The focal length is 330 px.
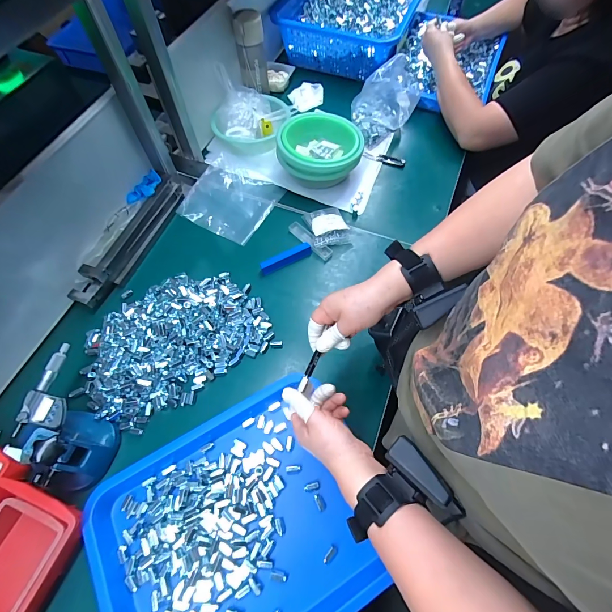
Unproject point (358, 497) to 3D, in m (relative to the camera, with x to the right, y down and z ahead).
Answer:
(0.052, 0.190, 0.326)

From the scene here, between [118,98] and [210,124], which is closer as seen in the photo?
[118,98]

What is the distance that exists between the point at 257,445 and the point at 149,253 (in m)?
0.444

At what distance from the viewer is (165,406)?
54.5 cm

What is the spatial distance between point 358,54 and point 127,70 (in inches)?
24.10

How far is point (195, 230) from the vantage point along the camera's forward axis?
72.5 cm

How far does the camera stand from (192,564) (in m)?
0.443

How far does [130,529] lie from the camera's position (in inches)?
18.39

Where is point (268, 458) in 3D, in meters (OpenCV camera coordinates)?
(-0.058, 0.234, 0.506)

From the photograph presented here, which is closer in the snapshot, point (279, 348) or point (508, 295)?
point (508, 295)

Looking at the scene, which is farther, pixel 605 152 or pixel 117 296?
pixel 117 296

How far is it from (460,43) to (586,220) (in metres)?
0.982

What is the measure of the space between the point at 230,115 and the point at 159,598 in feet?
2.966

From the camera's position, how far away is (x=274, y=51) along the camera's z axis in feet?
3.261

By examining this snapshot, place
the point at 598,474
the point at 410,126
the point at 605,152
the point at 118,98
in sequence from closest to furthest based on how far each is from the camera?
the point at 598,474 < the point at 605,152 < the point at 118,98 < the point at 410,126

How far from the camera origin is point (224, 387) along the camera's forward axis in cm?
56.9

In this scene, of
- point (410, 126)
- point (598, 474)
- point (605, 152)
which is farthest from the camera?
point (410, 126)

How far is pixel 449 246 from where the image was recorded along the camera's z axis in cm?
36.8

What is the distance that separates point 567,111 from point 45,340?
1154 millimetres

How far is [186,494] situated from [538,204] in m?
0.548

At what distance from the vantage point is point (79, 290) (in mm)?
617

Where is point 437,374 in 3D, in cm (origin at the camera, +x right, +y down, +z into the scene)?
(13.8, 7.2, 34.6)

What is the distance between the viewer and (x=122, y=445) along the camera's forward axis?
20.53 inches
